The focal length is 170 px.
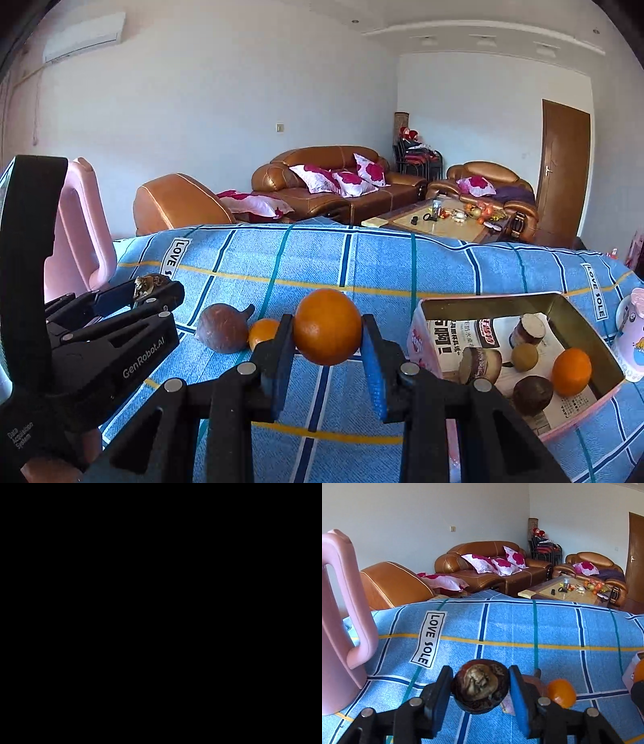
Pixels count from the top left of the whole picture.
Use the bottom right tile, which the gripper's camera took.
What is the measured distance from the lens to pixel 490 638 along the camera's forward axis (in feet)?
0.770

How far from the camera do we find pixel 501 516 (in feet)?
9.936

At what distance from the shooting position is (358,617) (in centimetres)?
14.0

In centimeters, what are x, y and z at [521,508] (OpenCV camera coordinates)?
(95.2, -260.7, 344.5)

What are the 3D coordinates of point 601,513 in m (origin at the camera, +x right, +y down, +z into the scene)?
(2.718, -2.391, 2.624)

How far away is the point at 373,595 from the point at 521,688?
41.55 inches

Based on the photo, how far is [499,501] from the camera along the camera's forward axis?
2868mm

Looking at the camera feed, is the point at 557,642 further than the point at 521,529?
No

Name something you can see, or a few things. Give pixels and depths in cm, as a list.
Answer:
- blue checked cloth (511, 629): 24.1 cm

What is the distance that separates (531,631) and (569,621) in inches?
2.71

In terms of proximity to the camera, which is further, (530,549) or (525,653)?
(530,549)

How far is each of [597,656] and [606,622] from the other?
6.6 centimetres

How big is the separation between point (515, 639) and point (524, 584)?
2279mm

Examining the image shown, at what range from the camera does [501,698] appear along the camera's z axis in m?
0.098

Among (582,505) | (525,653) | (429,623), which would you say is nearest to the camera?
(525,653)

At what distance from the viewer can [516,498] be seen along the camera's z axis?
10.499ft

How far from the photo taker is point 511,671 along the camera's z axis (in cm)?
10.4

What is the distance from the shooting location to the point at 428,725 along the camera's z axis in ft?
0.198
